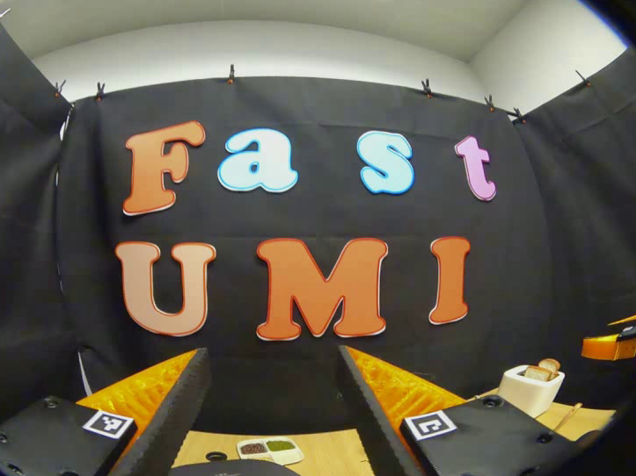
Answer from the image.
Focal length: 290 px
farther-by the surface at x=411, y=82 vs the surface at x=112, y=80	397 mm
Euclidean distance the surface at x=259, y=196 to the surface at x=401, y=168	480 mm
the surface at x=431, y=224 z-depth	863 mm
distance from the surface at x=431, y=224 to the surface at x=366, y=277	296 mm
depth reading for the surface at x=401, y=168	893 mm
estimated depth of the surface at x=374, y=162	885 mm
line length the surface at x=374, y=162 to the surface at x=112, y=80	1391 mm
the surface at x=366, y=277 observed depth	795 mm
